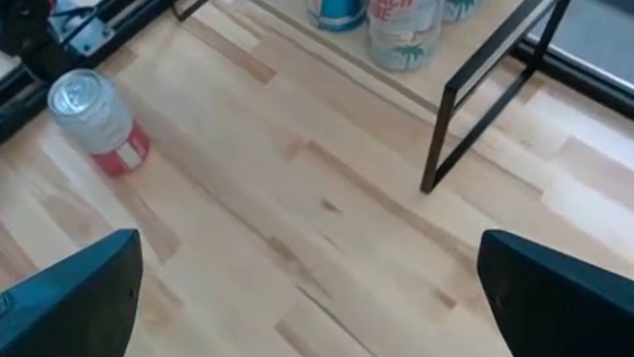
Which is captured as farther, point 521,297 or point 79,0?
point 79,0

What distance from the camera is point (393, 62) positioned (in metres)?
0.41

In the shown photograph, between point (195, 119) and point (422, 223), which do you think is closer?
point (422, 223)

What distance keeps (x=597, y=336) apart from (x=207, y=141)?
53.5 centimetres

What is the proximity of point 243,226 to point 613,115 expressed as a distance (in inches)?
15.95

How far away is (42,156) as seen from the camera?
593 mm

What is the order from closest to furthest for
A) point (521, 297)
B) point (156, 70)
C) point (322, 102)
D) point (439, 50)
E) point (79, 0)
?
point (521, 297)
point (439, 50)
point (322, 102)
point (156, 70)
point (79, 0)

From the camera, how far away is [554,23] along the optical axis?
52.1cm

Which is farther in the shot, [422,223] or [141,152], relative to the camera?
[141,152]

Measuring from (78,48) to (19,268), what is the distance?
0.29 m

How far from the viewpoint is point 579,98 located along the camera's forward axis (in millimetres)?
565

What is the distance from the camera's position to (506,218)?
510 mm

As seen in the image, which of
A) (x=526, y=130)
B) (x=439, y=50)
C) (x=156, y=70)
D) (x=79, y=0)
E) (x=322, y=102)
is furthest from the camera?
(x=79, y=0)

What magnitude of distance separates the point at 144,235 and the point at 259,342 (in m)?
0.17

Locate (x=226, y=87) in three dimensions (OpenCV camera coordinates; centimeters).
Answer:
(-11.2, -11.3, 61.6)

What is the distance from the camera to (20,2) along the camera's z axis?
1.671ft

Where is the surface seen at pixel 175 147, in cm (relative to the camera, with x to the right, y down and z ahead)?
(-16.6, -3.6, 58.1)

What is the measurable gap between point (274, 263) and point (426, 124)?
0.23 meters

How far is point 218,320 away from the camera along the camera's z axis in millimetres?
485

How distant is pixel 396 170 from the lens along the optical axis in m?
0.54

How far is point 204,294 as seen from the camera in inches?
19.60

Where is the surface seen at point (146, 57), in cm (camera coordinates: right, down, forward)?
(-22.7, -16.0, 65.1)
